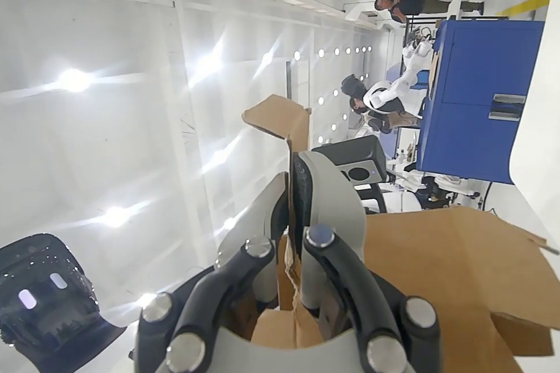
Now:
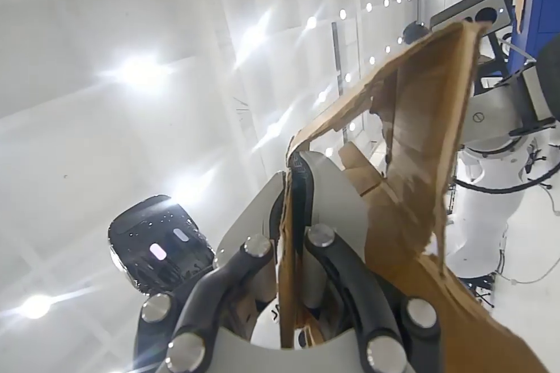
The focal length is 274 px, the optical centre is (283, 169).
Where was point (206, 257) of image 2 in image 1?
[85, 307]
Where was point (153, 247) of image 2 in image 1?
[22, 293]
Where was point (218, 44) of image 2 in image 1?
[170, 66]
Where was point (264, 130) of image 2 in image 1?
[209, 156]
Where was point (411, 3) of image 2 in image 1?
[358, 55]
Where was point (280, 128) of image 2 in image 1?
[226, 156]
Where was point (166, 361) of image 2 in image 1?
on the gripper
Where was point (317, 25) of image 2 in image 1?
[272, 61]
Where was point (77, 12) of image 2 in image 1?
[18, 10]
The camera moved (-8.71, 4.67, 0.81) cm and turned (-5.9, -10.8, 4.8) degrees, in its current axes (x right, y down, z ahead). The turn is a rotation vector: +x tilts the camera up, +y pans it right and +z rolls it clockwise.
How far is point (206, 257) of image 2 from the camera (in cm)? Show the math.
In image 1: (85, 307)
Lens distortion: too large to triangulate
Estimated depth: about 50.4 cm
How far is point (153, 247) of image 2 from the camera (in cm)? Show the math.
In image 1: (22, 293)
Lens distortion: too large to triangulate
Estimated depth: about 48.9 cm
